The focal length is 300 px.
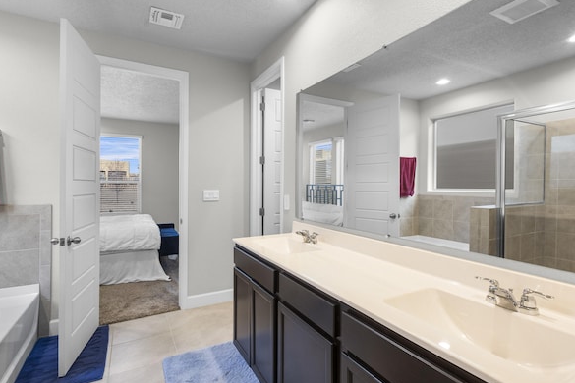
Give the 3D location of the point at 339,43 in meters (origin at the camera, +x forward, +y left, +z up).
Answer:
(1.95, -0.34, 0.97)

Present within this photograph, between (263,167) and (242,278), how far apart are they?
151 centimetres

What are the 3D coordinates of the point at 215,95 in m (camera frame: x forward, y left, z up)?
(3.19, 0.76, 1.02)

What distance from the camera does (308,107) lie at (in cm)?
230

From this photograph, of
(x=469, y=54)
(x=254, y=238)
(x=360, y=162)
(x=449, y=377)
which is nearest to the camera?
(x=449, y=377)

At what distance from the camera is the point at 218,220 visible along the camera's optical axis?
3247 millimetres

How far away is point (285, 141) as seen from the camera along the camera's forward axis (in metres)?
2.62

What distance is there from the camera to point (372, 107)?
1745 mm

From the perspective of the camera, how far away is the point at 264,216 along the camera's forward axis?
331cm

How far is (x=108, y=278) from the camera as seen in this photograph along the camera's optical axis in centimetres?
384

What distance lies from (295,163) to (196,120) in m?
1.28

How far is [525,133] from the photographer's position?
1077 millimetres

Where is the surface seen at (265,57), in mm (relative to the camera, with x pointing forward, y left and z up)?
(2966, 212, 1334)

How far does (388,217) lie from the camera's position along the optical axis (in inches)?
64.3

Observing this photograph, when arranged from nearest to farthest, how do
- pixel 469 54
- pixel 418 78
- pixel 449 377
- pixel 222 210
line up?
pixel 449 377, pixel 469 54, pixel 418 78, pixel 222 210

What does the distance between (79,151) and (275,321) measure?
180 centimetres

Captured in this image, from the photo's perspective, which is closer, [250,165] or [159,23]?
[159,23]

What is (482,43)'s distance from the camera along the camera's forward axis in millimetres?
1184

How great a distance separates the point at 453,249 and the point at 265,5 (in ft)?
6.92

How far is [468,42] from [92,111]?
2.60 m

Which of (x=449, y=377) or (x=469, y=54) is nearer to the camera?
(x=449, y=377)

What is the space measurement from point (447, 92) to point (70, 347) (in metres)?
2.74
